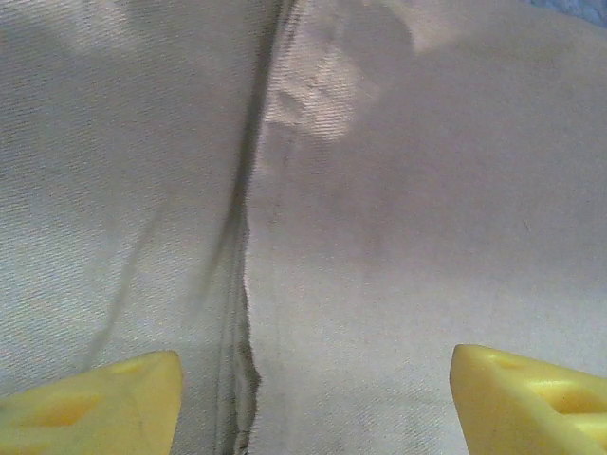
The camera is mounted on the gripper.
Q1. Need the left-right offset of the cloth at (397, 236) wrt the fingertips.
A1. 4.2 cm to the right

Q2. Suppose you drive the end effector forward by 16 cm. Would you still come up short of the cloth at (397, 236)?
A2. no

